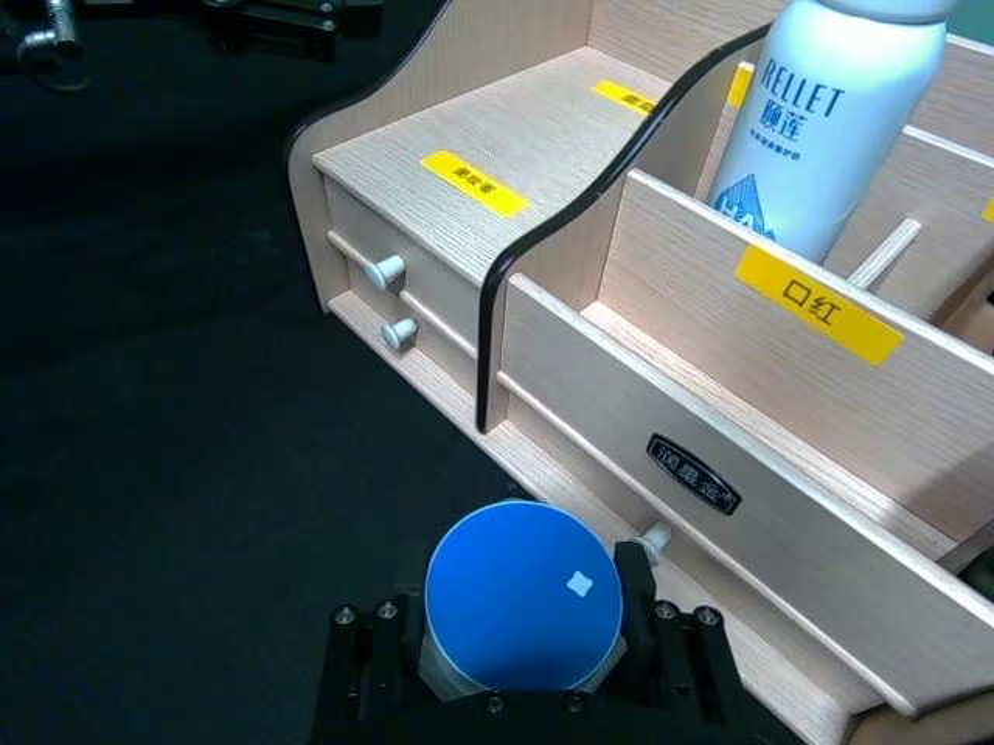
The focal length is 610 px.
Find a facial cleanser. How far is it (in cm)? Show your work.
Position in the image: (831, 126)
Edges: (756, 65), (896, 139)
Apparent span = sqrt((896 - 756)^2 + (139 - 65)^2) = 158 px
True span ≈ 4.3 cm
Depth = focal length * true span / apparent span = 610 * 4.3 / 158 = 16.6 cm
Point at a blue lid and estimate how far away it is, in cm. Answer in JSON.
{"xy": [521, 593], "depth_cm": 16.3}
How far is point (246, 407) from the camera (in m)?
0.26
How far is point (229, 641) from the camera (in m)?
0.20
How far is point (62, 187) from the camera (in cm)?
36.1
